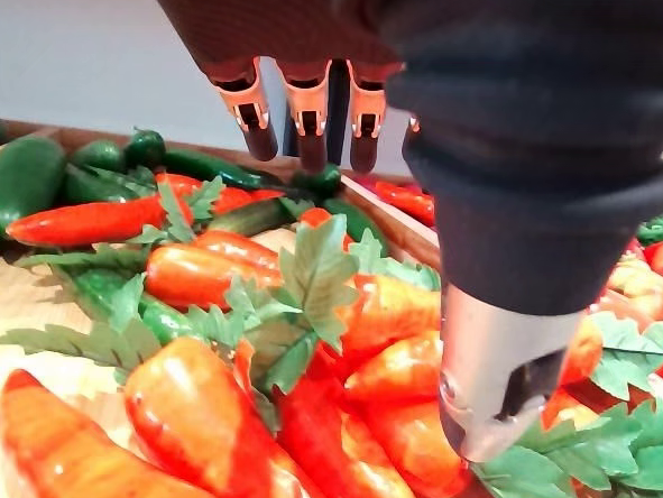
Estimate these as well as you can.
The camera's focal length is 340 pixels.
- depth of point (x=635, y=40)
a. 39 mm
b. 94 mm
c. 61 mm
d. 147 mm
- a
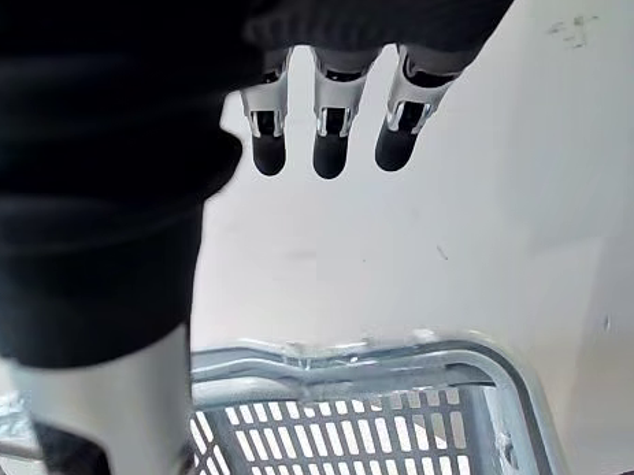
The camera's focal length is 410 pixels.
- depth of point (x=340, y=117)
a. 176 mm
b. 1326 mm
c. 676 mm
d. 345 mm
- a
